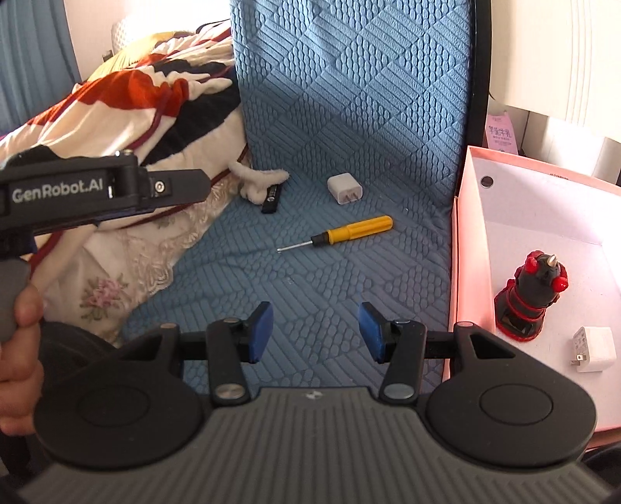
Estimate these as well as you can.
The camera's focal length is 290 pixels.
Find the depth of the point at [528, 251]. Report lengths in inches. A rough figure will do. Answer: roughly 13 inches
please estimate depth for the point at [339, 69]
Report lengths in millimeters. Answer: roughly 358 millimeters
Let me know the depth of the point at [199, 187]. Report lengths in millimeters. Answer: roughly 137 millimeters
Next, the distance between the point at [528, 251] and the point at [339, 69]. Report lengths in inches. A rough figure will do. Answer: roughly 15 inches
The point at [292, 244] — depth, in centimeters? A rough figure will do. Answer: roughly 40 centimeters
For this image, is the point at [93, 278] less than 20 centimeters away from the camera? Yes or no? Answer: no
